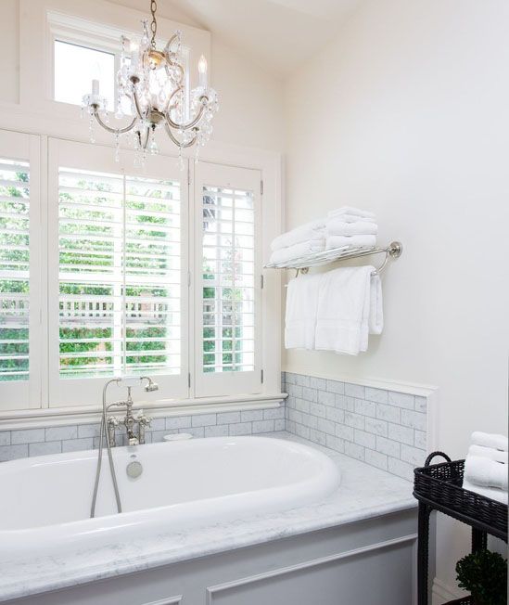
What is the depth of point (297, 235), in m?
2.354
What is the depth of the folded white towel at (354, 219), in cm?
211.7
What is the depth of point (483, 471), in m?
1.371
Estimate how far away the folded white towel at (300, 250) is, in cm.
236.9
